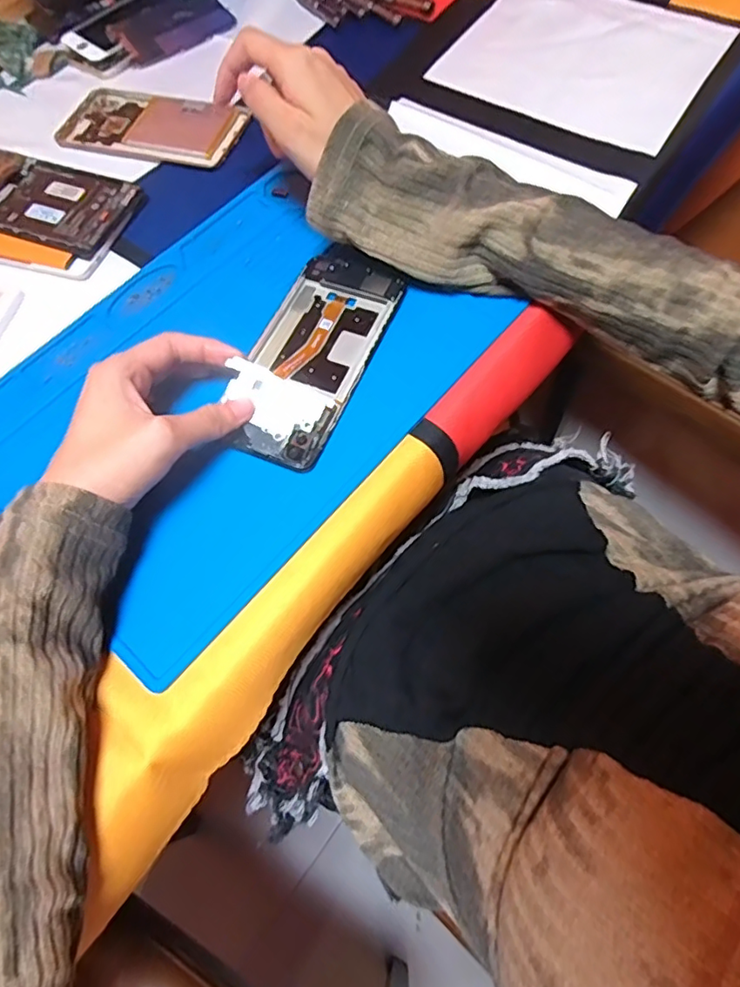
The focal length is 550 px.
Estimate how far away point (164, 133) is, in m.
0.450
